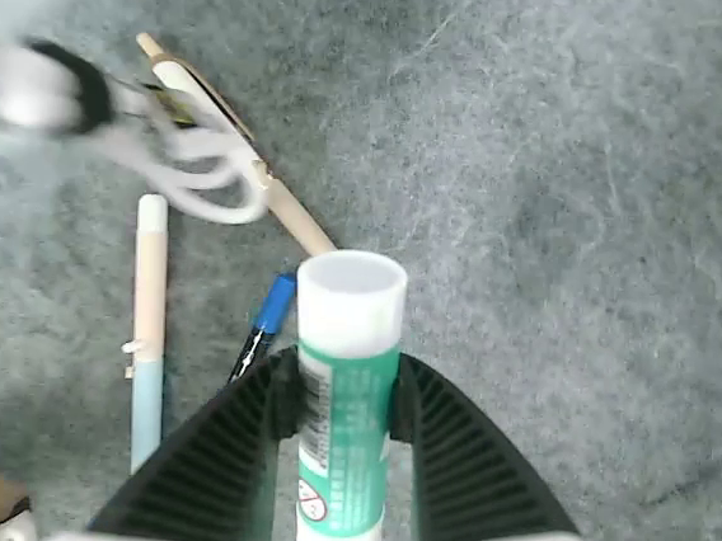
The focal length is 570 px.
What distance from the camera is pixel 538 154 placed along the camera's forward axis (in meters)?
0.241

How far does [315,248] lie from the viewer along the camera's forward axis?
24.4cm

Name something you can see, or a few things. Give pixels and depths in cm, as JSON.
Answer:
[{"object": "single glue stick", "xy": [347, 307], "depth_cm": 10.9}]

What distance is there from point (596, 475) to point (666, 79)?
177mm

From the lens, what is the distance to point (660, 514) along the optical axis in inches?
10.20

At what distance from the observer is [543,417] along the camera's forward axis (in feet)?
0.841

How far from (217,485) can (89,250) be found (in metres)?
0.197

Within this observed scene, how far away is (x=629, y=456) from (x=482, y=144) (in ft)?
0.513

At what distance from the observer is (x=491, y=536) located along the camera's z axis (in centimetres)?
8.1

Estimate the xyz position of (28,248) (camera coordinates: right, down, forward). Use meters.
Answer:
(-0.146, -0.010, 0.259)

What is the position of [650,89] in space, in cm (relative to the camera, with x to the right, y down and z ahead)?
(12.2, -7.7, 24.0)

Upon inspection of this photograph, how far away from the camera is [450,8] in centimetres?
23.5

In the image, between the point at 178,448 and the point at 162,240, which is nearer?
the point at 178,448

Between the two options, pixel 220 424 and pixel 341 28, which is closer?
pixel 220 424

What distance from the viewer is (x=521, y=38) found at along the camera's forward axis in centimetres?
23.6

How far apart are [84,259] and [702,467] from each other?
293mm

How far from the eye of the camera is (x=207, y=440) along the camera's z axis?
0.323ft
